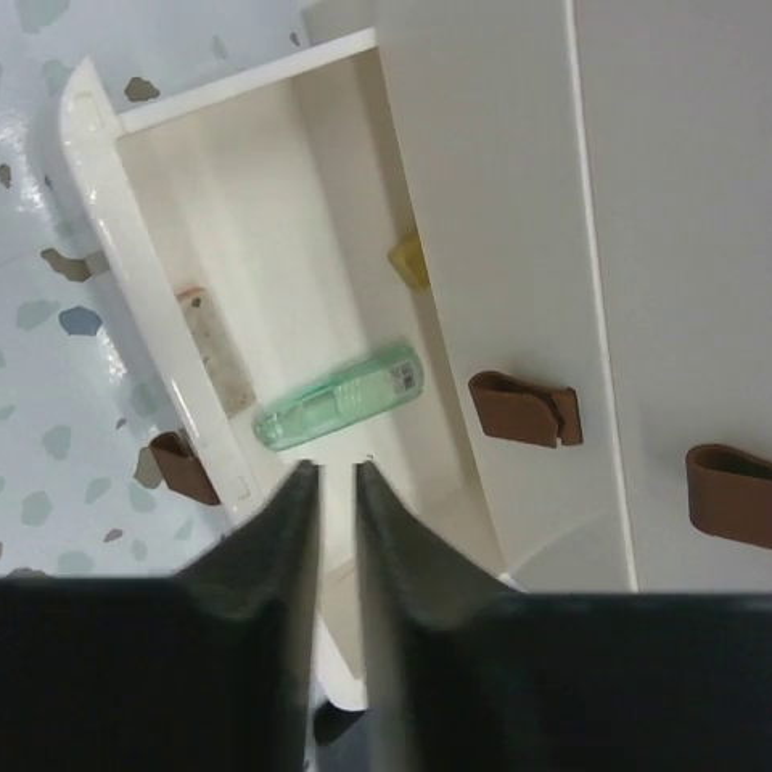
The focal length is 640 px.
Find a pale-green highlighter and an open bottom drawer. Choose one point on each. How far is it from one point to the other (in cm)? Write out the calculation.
Pale-green highlighter: pixel (340, 402), depth ~ 31.4 cm
Open bottom drawer: pixel (127, 274), depth ~ 18.1 cm
Difference across the image ~ 7.2 cm
Depth difference = 31.4 - 18.1 = 13.3 cm
Total distance = sqrt(difference across the image**2 + depth difference**2) = sqrt(7.2**2 + 13.3**2) = 15.1 cm
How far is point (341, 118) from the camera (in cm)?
26.8
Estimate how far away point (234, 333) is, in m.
0.28
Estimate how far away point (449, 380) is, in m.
0.33
